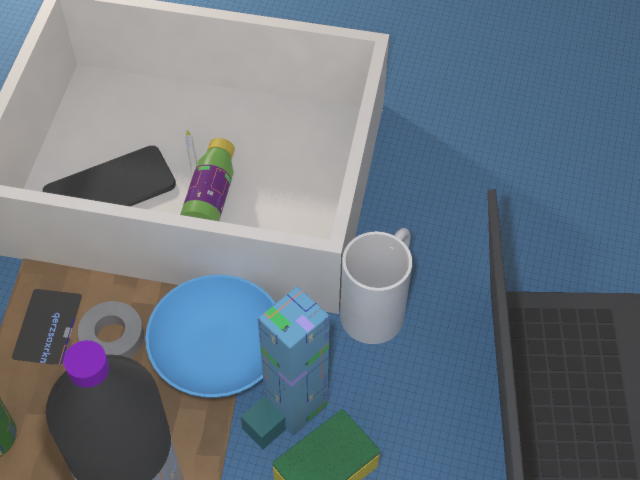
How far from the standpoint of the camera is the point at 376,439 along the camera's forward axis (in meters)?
1.058

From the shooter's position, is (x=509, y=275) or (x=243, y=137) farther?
(x=243, y=137)

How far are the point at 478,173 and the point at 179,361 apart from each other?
16.34 inches

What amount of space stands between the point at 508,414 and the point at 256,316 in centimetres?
33.9

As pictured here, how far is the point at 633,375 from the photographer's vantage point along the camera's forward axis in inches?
42.72

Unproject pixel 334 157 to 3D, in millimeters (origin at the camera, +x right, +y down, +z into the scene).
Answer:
(17, -97, 1250)

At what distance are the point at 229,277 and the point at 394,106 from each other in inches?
13.10

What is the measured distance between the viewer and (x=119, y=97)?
129.9 cm

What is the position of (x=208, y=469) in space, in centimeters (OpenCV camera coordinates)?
(-10.9, 22.4, 103.7)

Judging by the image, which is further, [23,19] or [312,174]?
[23,19]

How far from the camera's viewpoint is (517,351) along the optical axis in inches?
43.25

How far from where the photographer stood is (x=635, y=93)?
1311 mm

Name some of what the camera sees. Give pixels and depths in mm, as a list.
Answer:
- phone (119, 179): 1220 mm

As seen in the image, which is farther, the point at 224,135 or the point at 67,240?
the point at 224,135

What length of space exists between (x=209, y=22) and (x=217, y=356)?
39.0 cm

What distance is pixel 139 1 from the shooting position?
1226 millimetres

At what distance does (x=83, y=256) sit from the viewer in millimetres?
1141

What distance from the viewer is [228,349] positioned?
3.626 ft
